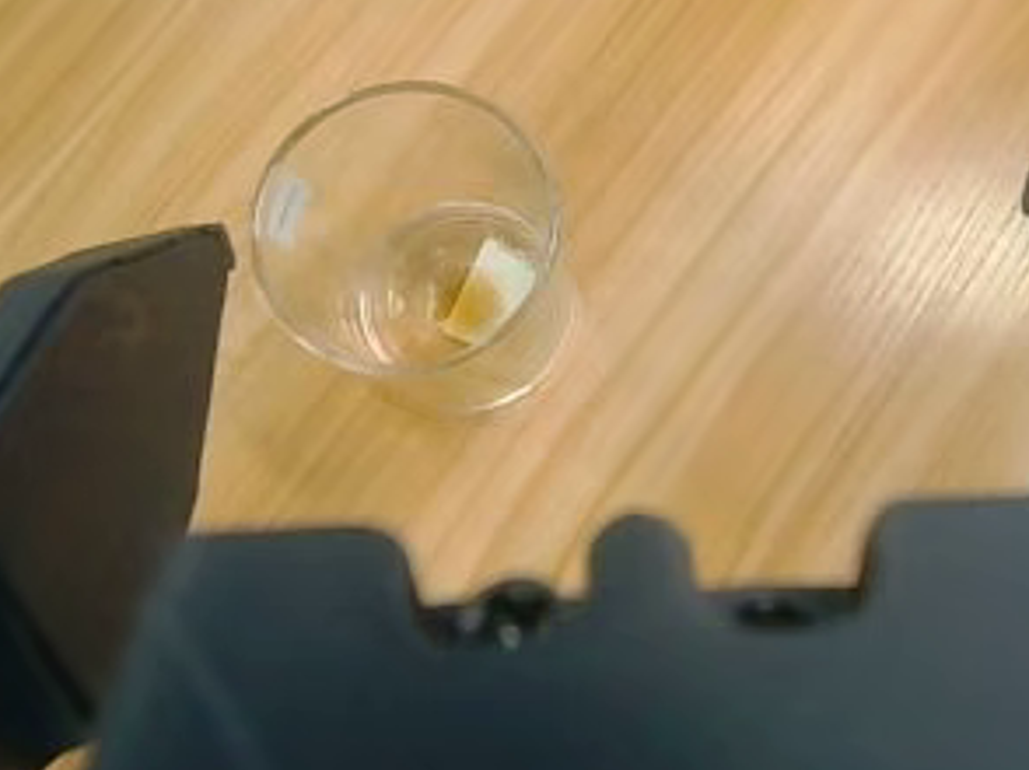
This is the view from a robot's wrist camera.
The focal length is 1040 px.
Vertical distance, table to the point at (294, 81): 0 millimeters.
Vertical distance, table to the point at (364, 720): 259 millimeters.
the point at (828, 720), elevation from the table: 259 millimeters.
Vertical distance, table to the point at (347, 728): 259 millimeters.
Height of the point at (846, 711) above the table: 259 millimeters.
